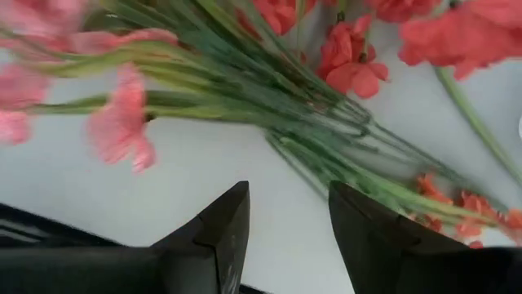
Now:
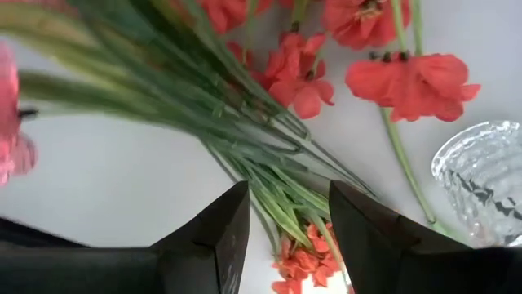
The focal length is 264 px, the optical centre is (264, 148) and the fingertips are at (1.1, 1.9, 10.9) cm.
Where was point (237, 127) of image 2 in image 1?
[301, 119]
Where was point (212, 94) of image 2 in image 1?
[277, 91]
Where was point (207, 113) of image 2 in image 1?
[274, 108]
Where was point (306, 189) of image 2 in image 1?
[379, 177]
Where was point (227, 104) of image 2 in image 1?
[291, 98]
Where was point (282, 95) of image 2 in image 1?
[339, 83]
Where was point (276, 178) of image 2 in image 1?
[346, 169]
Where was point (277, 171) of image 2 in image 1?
[346, 162]
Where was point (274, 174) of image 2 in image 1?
[343, 165]
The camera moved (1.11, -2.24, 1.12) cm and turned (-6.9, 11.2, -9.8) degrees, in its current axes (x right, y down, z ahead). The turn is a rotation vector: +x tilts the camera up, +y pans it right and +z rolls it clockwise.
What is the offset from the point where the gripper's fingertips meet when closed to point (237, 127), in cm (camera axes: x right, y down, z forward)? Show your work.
Match in image 1: (301, 119)
Lens distortion: small
Corrected for the turn = (301, 119) rotated by (6.9, -11.2, 9.8) degrees = (257, 89)
Shift in y = 89 − 127 = -38 px
Pixels from centre = 89 − 148 = -59 px
Depth = (focal length × move down − pixels from centre × move ahead) ÷ shift = (264 × (-2.24) − (-59) × 1.12) ÷ (-38) = (-591.36 − (-66.08)) ÷ (-38) = -525.28 ÷ (-38) = 13.8 cm
Right of the camera = (x − centre x) × depth ÷ focal length = (237 − 264) × 13.8 ÷ 264 = -1.4 cm
Down from the camera = (y − centre y) × depth ÷ focal length = (127 − 148) × 13.8 ÷ 264 = -1.1 cm
Offset = (right, down, depth) − fingertips = (-1.4, -1.1, 13.8) − (1.1, 1.9, 10.9) = (-2.5, -3.0, 2.9) cm
Between the fingers? no
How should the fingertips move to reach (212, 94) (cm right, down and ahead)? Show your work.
Match in image 1: (277, 91)
Lens distortion: small
Corrected for the turn = (277, 91) rotated by (6.9, -11.2, 9.8) degrees = (238, 55)
Shift in y = 55 − 94 = -39 px
Pixels from centre = 55 − 148 = -93 px
Depth = (focal length × move down − pixels from centre × move ahead) ÷ shift = (264 × (-2.24) − (-93) × 1.12) ÷ (-39) = (-591.36 − (-104.16)) ÷ (-39) = -487.2 ÷ (-39) = 12.5 cm
Right of the camera = (x − centre x) × depth ÷ focal length = (212 − 264) × 12.5 ÷ 264 = -2.5 cm
Down from the camera = (y − centre y) × depth ÷ focal length = (94 − 148) × 12.5 ÷ 264 = -2.6 cm
Offset = (right, down, depth) − fingertips = (-2.5, -2.6, 12.5) − (1.1, 1.9, 10.9) = (-3.6, -4.5, 1.6) cm
Between the fingers? no
